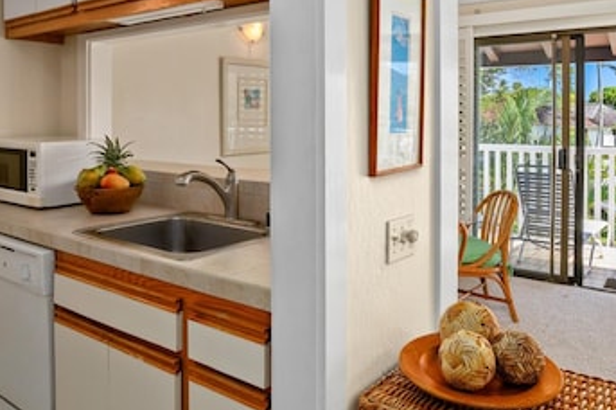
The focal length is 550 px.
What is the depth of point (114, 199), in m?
2.43
